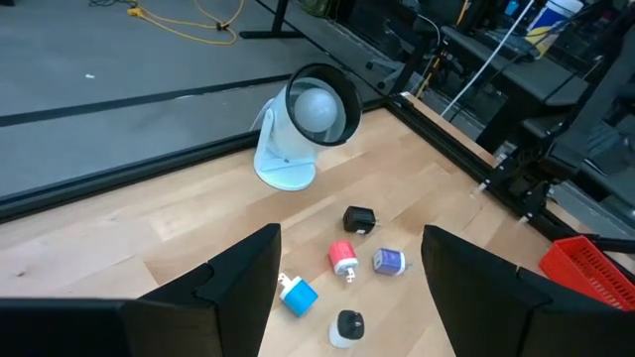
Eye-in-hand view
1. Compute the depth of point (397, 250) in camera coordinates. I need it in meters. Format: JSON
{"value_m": 0.508}
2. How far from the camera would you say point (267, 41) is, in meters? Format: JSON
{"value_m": 2.991}
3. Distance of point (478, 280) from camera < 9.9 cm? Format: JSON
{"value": true}
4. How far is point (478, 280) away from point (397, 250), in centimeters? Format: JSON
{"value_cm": 45.2}
